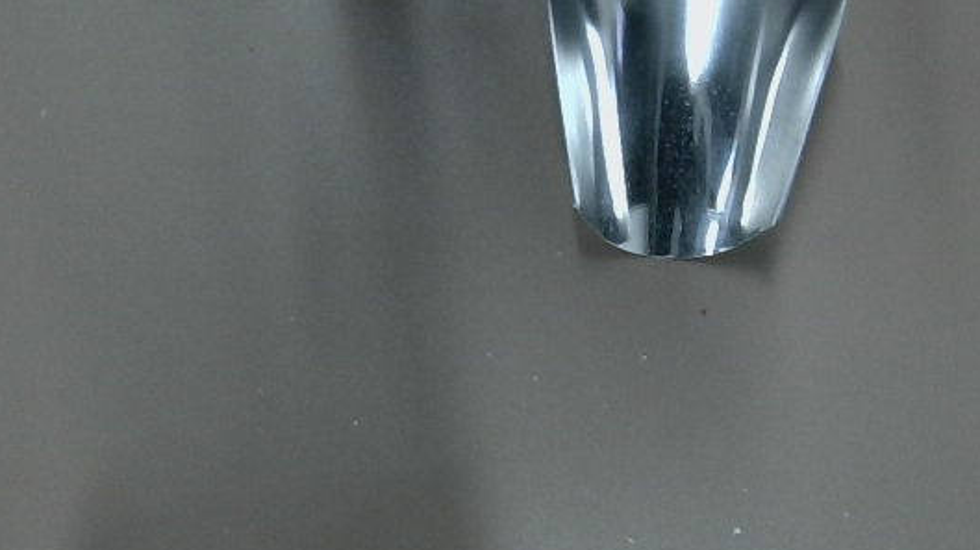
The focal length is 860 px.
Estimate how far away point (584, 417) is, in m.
0.308
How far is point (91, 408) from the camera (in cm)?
31.1
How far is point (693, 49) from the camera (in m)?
0.272
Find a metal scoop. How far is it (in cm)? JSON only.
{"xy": [697, 17], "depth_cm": 26.9}
